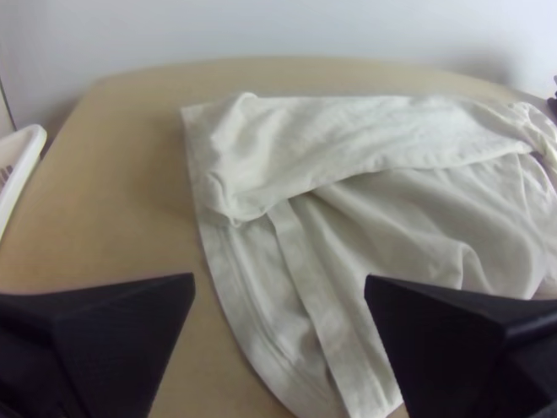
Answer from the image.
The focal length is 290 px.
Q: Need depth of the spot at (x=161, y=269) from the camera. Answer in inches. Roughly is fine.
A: 7in
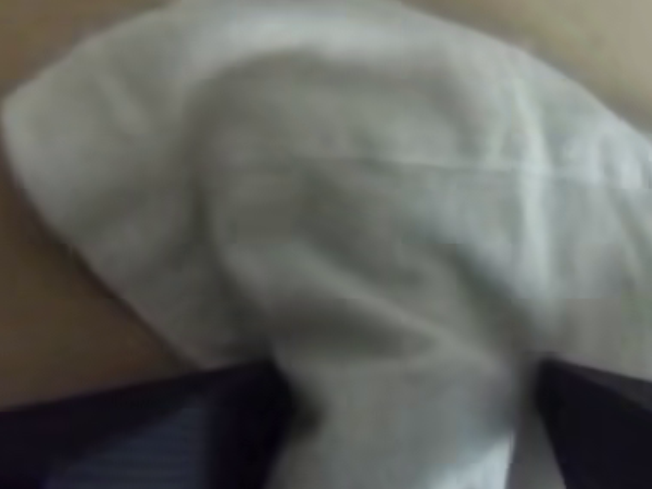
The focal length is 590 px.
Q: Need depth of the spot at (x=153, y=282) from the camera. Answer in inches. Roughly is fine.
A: 4in
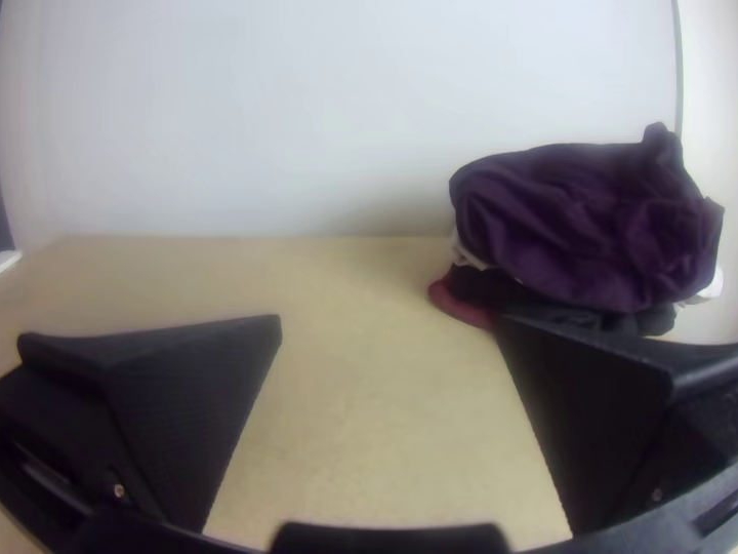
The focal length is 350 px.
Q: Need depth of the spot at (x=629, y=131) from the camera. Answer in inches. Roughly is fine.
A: 20in
